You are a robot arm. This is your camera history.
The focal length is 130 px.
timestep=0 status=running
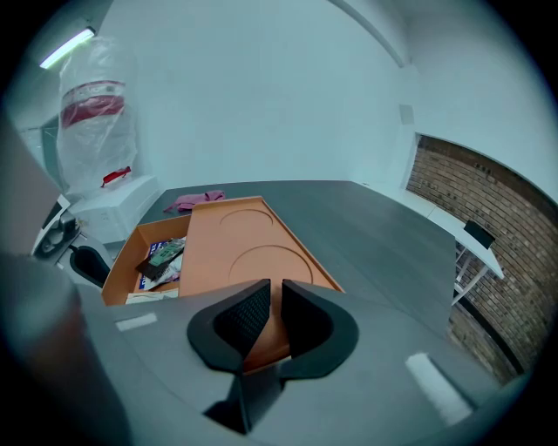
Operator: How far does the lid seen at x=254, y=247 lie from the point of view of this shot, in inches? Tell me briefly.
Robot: Roughly 5.7 in.
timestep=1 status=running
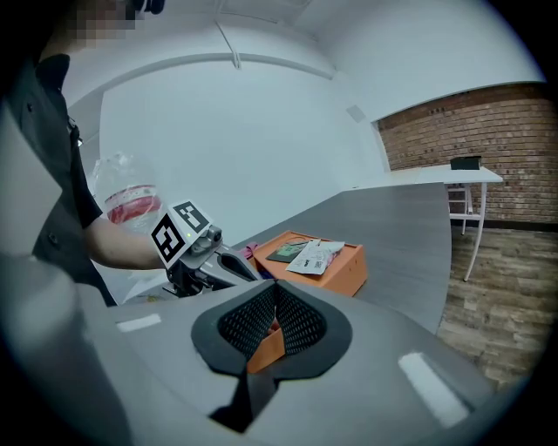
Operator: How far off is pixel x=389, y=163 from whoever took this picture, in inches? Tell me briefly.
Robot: 49.2 in or so.
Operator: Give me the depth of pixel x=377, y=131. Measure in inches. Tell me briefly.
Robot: 46.1 in or so.
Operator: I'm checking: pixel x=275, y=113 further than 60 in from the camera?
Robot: No
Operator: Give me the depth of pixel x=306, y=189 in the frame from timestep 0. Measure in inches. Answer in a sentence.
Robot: The camera is 22.8 in from pixel x=306, y=189 in the frame from timestep 0.
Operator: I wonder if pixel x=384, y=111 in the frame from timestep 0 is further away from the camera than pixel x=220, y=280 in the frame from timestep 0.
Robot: Yes
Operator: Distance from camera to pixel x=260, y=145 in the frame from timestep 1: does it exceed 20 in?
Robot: Yes
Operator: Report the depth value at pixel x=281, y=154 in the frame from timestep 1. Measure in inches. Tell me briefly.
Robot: Estimated at 31.1 in.
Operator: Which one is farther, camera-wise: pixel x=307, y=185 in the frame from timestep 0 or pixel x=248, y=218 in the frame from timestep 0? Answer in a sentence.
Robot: I'd go with pixel x=307, y=185 in the frame from timestep 0.
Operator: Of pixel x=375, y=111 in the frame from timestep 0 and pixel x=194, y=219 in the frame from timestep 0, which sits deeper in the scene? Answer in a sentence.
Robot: That's pixel x=375, y=111 in the frame from timestep 0.
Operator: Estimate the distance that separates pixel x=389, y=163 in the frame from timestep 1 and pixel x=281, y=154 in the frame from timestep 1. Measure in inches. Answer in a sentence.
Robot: It's about 55.2 in.
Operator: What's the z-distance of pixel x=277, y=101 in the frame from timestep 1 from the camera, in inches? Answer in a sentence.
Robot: Its depth is about 30.0 in.
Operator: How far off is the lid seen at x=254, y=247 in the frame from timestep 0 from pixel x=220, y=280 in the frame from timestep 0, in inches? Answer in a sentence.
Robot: That's roughly 2.0 in.
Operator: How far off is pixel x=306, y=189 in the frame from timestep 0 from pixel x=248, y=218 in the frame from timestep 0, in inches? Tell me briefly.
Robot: roughly 17.1 in
